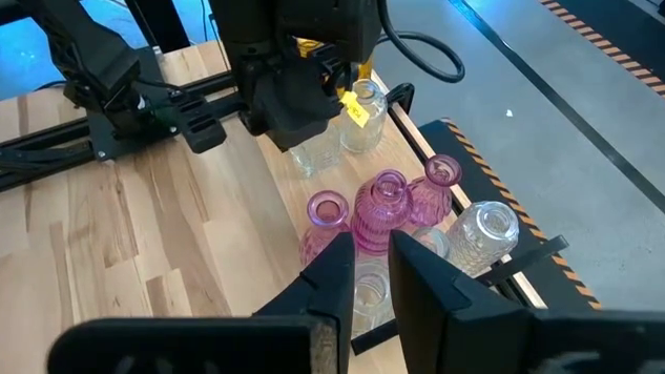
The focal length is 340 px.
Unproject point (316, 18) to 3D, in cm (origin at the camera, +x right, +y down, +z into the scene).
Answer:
(-1.1, -11.3, 22.7)

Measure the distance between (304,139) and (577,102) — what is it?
6.449 feet

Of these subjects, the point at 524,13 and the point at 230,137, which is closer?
the point at 230,137

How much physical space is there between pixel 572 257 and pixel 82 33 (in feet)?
5.351

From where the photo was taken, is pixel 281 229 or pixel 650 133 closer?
pixel 281 229

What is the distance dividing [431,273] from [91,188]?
573 millimetres

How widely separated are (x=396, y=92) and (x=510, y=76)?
1.588 metres

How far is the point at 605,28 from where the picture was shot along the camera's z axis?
1983 millimetres

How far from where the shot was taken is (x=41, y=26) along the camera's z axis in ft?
1.203

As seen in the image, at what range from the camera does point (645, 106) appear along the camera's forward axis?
1.714 meters

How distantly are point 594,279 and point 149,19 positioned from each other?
1700 millimetres

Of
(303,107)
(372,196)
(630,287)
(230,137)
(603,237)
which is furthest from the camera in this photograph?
(603,237)

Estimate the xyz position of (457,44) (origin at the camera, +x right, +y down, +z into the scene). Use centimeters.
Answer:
(71.6, -81.5, 192.8)

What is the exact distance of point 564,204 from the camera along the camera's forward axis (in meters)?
1.448

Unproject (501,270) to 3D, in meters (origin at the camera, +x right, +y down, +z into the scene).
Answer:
(0.137, 0.068, 0.271)

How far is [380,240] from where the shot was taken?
1.199 ft

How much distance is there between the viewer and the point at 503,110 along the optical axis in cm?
169.7

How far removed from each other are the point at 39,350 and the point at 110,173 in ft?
0.790

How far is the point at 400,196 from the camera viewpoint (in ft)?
1.074

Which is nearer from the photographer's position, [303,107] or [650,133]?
[303,107]

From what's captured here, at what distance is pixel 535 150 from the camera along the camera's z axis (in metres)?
1.582

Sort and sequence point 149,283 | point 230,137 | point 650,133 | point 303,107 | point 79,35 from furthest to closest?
point 650,133, point 230,137, point 149,283, point 79,35, point 303,107

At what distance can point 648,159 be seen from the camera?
156.2 cm
